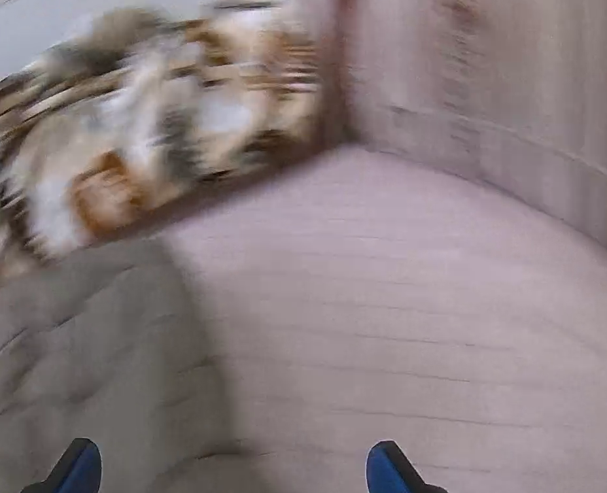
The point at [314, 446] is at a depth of 23.3 centimeters.
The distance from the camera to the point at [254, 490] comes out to 14.0 centimeters.
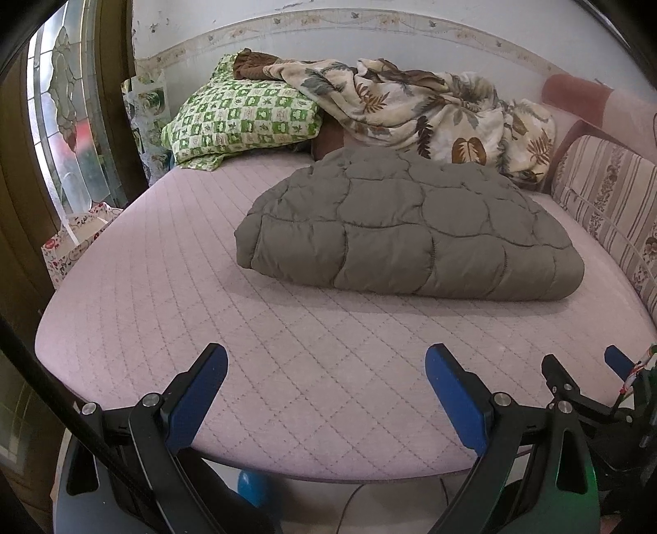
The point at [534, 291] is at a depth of 26.1 centimeters.
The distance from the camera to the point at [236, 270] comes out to 34.7 centimeters.
